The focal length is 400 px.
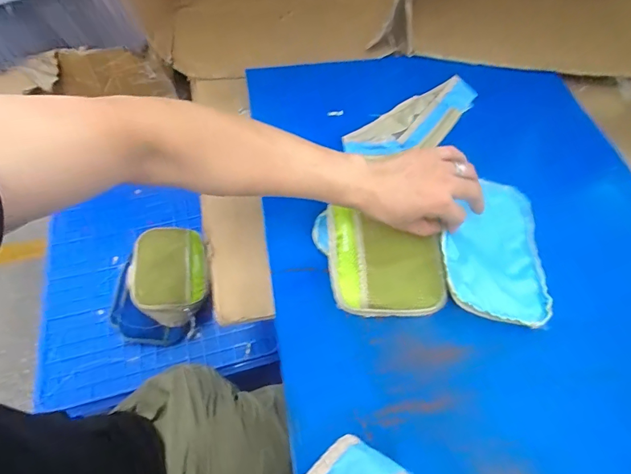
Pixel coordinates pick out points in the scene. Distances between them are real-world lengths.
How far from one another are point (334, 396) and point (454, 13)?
3.594ft

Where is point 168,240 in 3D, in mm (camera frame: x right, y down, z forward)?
(-305, 8, 830)

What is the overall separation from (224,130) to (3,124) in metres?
0.153

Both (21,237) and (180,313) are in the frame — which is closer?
(180,313)

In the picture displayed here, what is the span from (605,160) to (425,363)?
17.71 inches

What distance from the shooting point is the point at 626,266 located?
0.556m

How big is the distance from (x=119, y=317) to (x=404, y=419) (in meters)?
0.629

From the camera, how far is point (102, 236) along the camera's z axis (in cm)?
91.4

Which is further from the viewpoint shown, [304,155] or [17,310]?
[17,310]

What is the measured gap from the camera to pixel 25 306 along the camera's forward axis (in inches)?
45.26

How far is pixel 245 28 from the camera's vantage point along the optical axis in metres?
0.885

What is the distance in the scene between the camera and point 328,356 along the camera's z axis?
468mm

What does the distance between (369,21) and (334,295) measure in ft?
2.210

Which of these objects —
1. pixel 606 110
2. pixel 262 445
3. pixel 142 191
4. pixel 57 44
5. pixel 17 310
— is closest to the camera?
pixel 262 445

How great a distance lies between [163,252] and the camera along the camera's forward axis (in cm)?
81.5

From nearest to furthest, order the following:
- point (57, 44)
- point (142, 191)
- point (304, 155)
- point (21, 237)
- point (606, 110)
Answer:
point (304, 155) → point (606, 110) → point (57, 44) → point (142, 191) → point (21, 237)

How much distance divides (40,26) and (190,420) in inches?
30.42

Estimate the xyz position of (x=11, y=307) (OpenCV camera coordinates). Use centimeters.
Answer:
(-86.4, 20.0, 113.6)

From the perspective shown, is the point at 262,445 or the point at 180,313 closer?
the point at 262,445

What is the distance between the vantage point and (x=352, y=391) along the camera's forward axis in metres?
0.440

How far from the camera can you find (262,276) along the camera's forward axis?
20.48 inches

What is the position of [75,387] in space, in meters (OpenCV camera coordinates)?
(-0.443, 0.278, 0.738)

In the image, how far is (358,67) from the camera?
72.2cm
